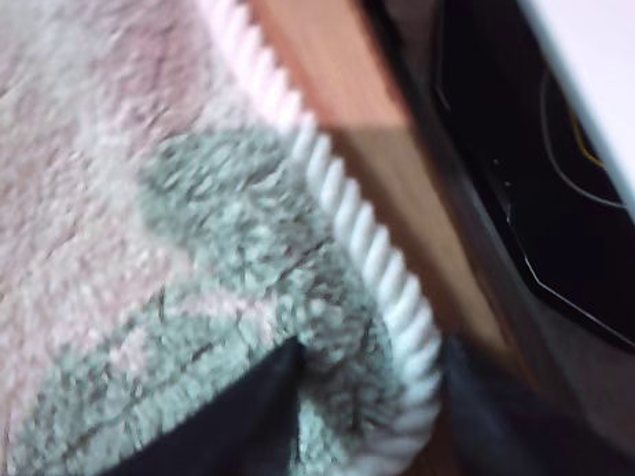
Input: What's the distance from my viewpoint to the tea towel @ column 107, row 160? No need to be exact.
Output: ~15 centimetres
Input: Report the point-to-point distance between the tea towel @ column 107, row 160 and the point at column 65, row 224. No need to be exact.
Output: ~2 centimetres
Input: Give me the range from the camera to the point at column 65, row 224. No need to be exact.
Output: ~15 centimetres
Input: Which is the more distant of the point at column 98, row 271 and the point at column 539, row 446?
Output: the point at column 98, row 271
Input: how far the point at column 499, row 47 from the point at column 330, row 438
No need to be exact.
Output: ~9 centimetres
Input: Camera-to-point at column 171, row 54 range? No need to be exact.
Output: ~15 centimetres
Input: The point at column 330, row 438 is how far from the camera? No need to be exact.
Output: ~13 centimetres
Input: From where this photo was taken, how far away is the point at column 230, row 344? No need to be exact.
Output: ~14 centimetres
